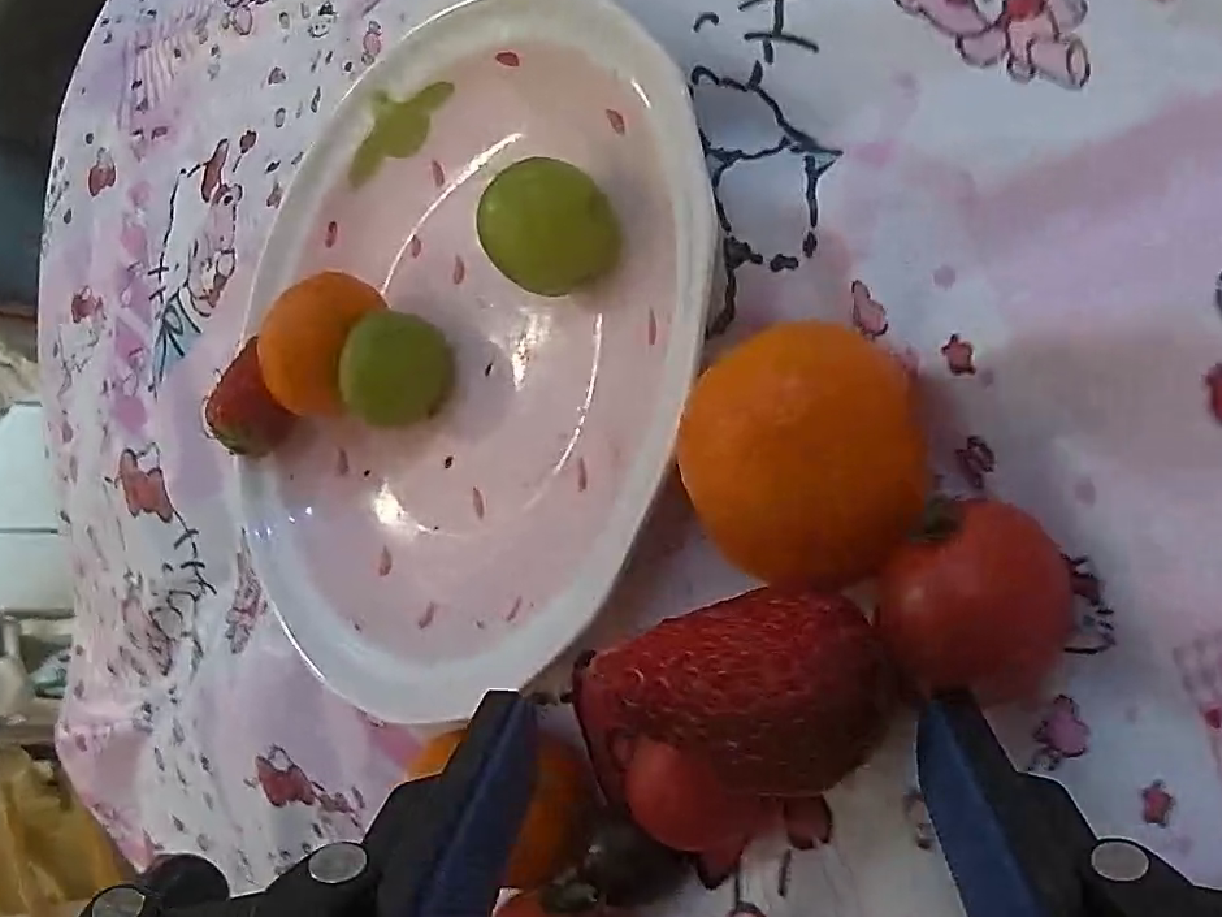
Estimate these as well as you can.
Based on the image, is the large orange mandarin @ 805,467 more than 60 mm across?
no

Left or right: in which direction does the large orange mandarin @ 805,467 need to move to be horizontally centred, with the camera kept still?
left

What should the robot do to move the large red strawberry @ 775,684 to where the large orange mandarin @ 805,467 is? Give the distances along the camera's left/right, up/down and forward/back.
5 mm to the right, 30 mm up and 8 mm forward

